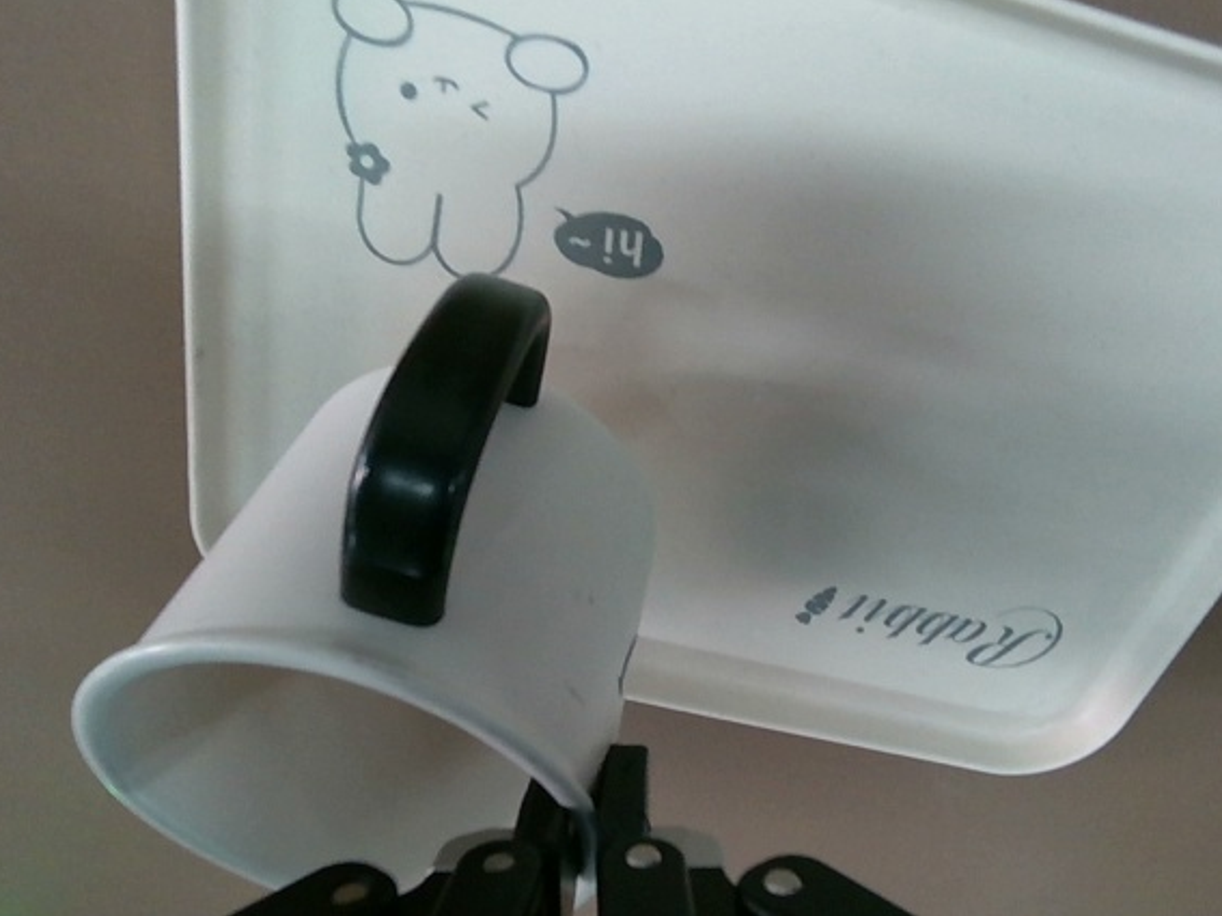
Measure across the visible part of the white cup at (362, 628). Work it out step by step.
Actual size ≈ 7.9 cm
Endpoints: (180, 592), (619, 680)
Size in pixels = √((619 − 180)² + (680 − 592)²) = 448 px
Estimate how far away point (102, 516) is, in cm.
26.5
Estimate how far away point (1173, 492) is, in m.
0.245
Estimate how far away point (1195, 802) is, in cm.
31.1
